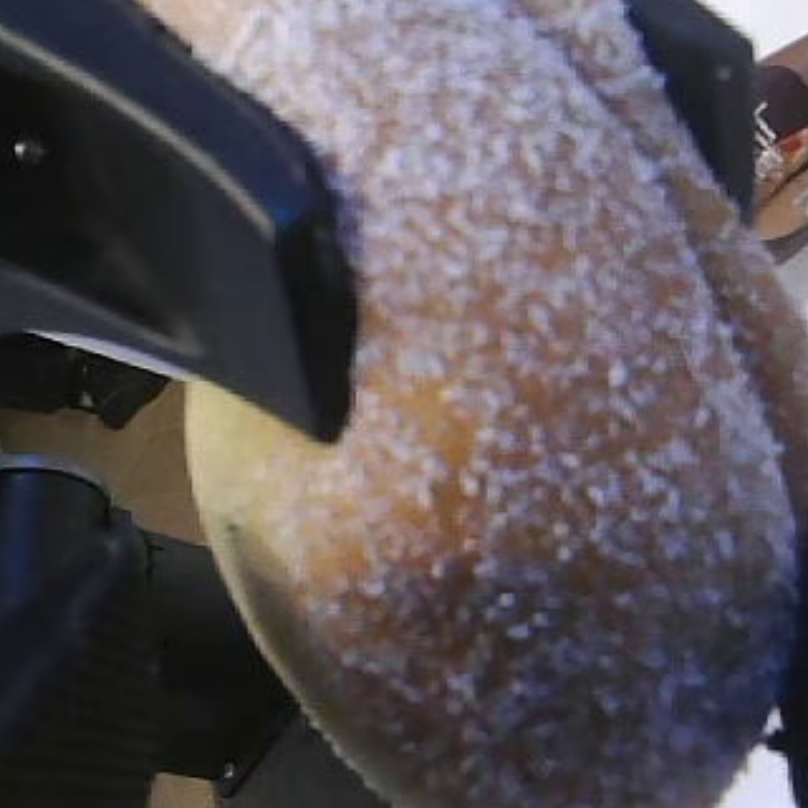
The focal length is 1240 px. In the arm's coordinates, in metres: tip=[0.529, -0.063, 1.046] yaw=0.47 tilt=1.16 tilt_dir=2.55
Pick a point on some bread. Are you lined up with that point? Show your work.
Bread: pixel (521, 589)
Going straight down, the gripper lands at: (459, 562)
Gap right in the picture ≈ 0.020 m
Gap up in the picture ≈ -0.009 m
Picture right, in the arm's axes = (cos(yaw), sin(yaw)) = (cos(0.47), sin(0.47)) = (0.892, 0.453)
Picture up, in the arm's axes = (-sin(yaw), cos(yaw)) = (-0.453, 0.892)
Move = gap right × picture right + gap up × picture up = 0.020 × (0.892, 0.453) + (-0.009) × (-0.453, 0.892) = (0.022, 0.001) m
Goal = tip + move = (0.529, -0.063) + (0.022, 0.001) = (0.551, -0.062) m
Length of the move = √(0.022² + 0.001²) = 0.022 m
Lined up (within 0.02 m)? 0.022 ≥ 0.02, so no
